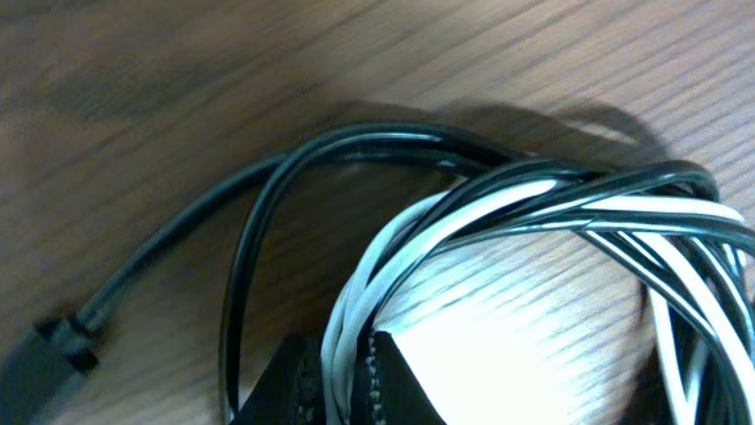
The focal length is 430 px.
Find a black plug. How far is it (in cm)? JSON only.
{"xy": [46, 369], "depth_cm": 8.9}
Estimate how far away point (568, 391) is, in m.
0.106
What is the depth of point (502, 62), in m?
0.088
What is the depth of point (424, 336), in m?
0.098
